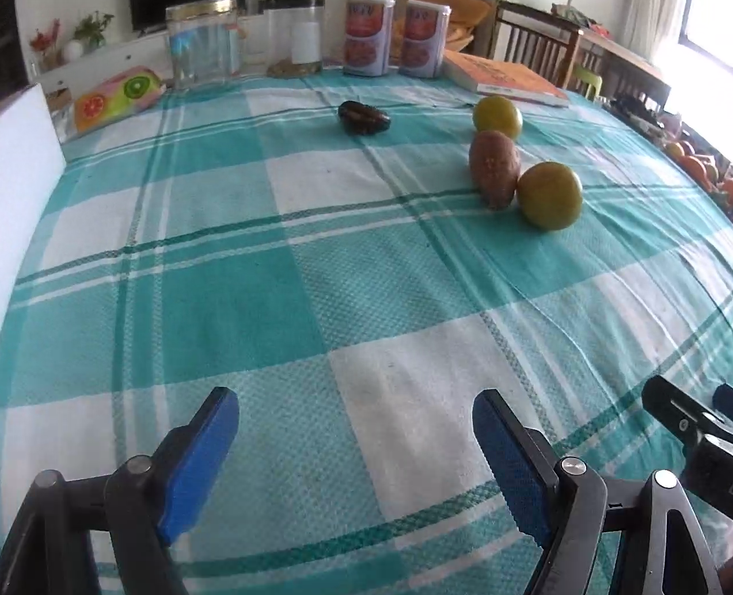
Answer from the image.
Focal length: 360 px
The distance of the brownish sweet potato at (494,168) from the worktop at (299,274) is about 0.150 metres.
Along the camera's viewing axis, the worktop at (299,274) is 0.179 metres out.
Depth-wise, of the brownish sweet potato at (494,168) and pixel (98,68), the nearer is the brownish sweet potato at (494,168).
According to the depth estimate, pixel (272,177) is 0.236 metres from the camera.
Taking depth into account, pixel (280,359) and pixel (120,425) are 0.079 metres apart.
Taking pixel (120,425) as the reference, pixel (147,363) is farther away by 0.020 metres.
